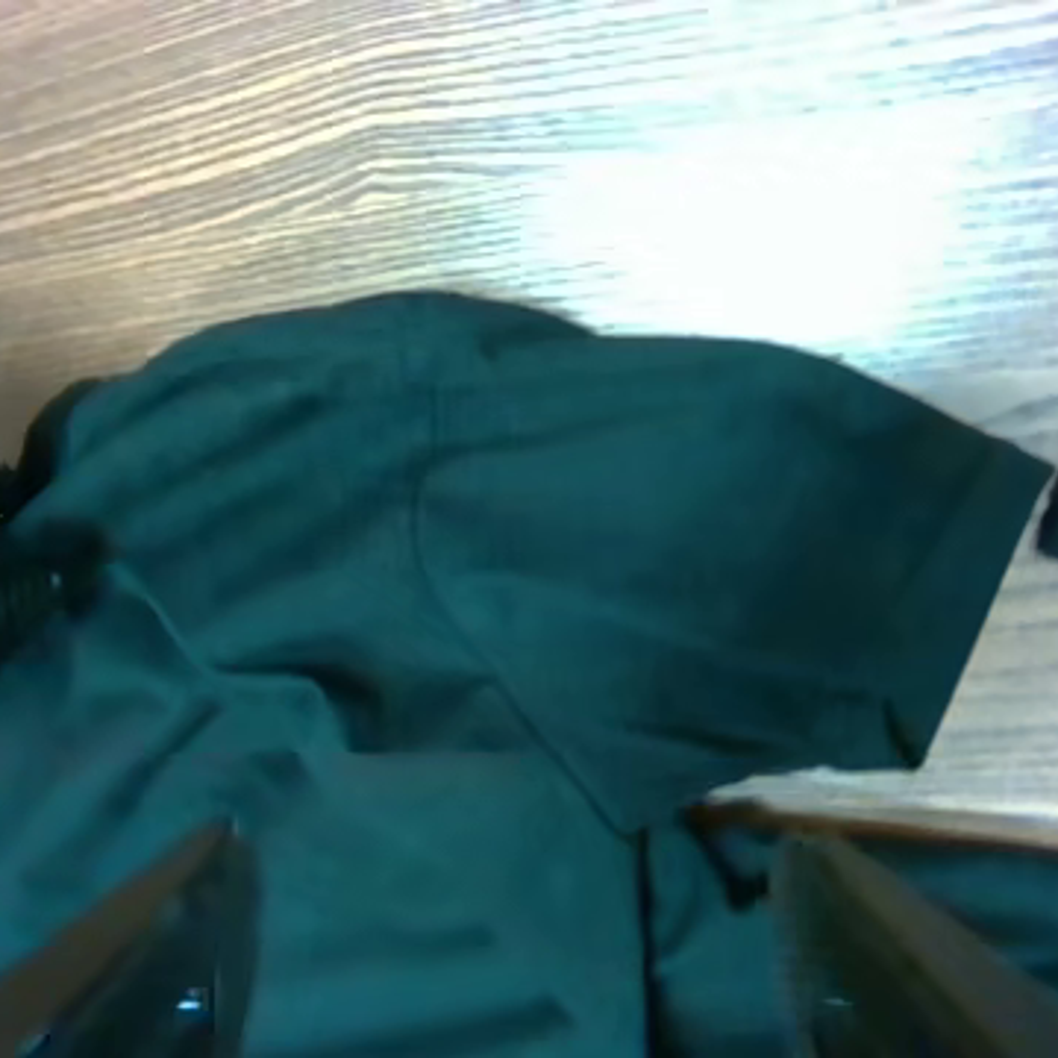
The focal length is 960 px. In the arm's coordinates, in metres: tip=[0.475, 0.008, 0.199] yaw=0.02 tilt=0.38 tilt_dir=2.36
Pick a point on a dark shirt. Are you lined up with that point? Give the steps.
Dark shirt: pixel (551, 621)
Spot straight below the gripper: (696, 538)
Gap right in the picture ≈ -0.045 m
Gap up in the picture ≈ -0.028 m
Picture right, in the arm's axes = (cos(yaw), sin(yaw)) = (cos(0.02), sin(0.02)) = (1.000, 0.020)
Picture up, in the arm's axes = (-sin(yaw), cos(yaw)) = (-0.020, 1.000)
Move = gap right · picture right + gap up · picture up = -0.045 · (1.000, 0.020) + (-0.028) · (-0.020, 1.000) = (-0.044, -0.029) m
Goal = tip + move = (0.475, 0.008) + (-0.044, -0.029) = (0.431, -0.021) m
Distance to move = √((-0.044)² + (-0.029)²) = 0.053 m
Lined up (within 0.02 m)? 0.053 ≥ 0.02, so no
